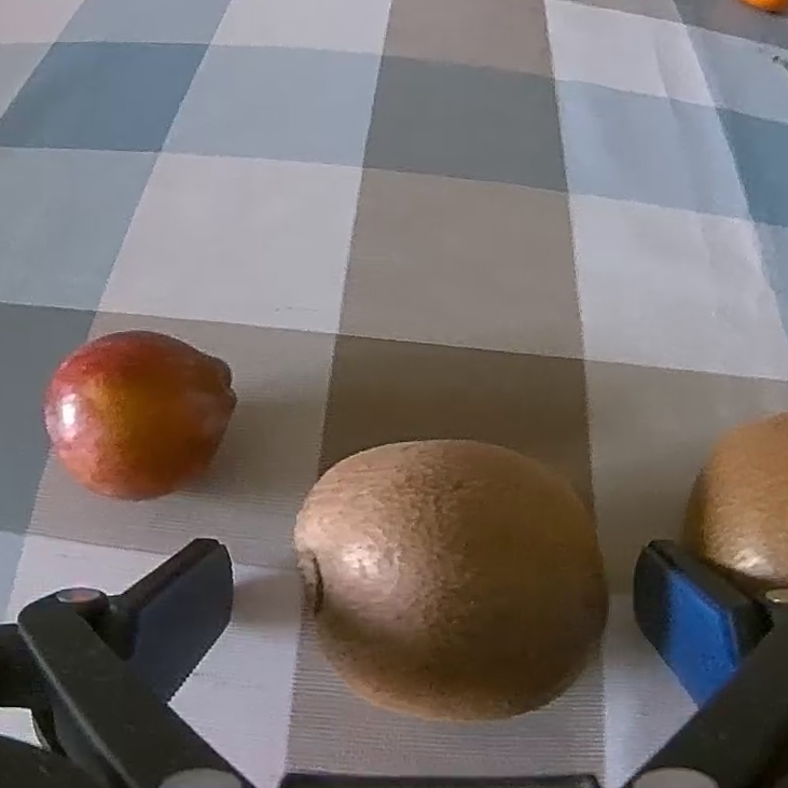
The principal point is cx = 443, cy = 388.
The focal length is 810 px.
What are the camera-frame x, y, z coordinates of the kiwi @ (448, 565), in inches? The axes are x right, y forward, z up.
(0.0, 4.6, -1.2)
